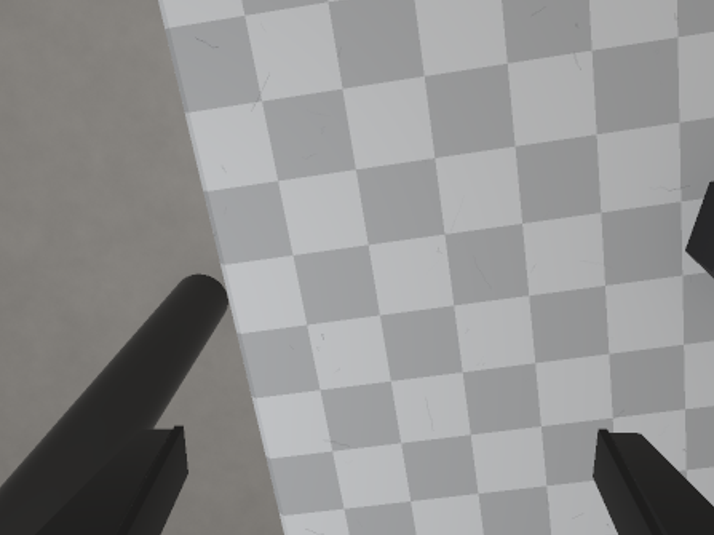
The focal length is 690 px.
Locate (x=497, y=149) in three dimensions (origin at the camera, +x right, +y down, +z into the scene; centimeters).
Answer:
(4.2, -3.5, 20.6)

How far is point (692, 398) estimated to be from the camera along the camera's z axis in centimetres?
22.9

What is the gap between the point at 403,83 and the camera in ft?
0.661

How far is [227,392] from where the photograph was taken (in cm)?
121.7

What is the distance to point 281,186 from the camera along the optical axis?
0.214 meters

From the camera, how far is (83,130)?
108.3cm

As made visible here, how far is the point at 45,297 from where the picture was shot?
1179 millimetres

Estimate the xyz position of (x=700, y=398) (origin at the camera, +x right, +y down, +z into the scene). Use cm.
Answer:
(11.5, 4.4, 22.9)

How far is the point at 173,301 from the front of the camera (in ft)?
3.403

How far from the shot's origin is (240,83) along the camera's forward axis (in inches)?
8.05

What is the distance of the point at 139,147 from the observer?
1.086 meters

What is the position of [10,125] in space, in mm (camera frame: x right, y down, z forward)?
(-532, -219, 1087)
